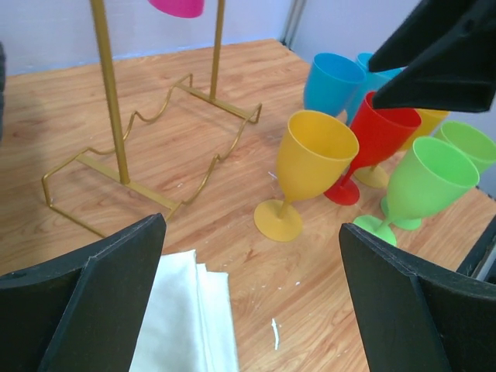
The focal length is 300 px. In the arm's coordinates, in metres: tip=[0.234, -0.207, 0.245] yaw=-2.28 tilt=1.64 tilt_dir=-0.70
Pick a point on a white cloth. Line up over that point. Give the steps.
White cloth: pixel (187, 333)
Where the gripper would land: (206, 349)
Gap right in the picture ≈ -0.022 m
Gap up in the picture ≈ 0.013 m
Picture right, in the arm's axes = (cos(yaw), sin(yaw)) = (cos(-2.28), sin(-2.28)) = (-0.651, -0.759)
Picture up, in the arm's axes = (-sin(yaw), cos(yaw)) = (0.759, -0.651)
Move = gap right · picture right + gap up · picture up = -0.022 · (-0.651, -0.759) + 0.013 · (0.759, -0.651) = (0.024, 0.008) m
Goal = tip + move = (0.234, -0.207) + (0.024, 0.008) = (0.258, -0.199) m
Distance to move = √(0.024² + 0.008²) = 0.025 m
Lined up already (within 0.02 m)? 0.025 ≥ 0.02, so no
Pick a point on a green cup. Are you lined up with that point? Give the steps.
Green cup: pixel (446, 166)
Where the gripper would land: (206, 349)
Gap right in the picture ≈ 0.269 m
Gap up in the picture ≈ 0.201 m
Picture right, in the arm's axes = (cos(yaw), sin(yaw)) = (cos(-2.28), sin(-2.28)) = (-0.651, -0.759)
Picture up, in the arm's axes = (-sin(yaw), cos(yaw)) = (0.759, -0.651)
Move = gap right · picture right + gap up · picture up = 0.269 · (-0.651, -0.759) + 0.201 · (0.759, -0.651) = (-0.023, -0.335) m
Goal = tip + move = (0.234, -0.207) + (-0.023, -0.335) = (0.211, -0.542) m
Distance to move = √((-0.023)² + (-0.335)²) = 0.336 m
Lined up (within 0.02 m)? 0.336 ≥ 0.02, so no
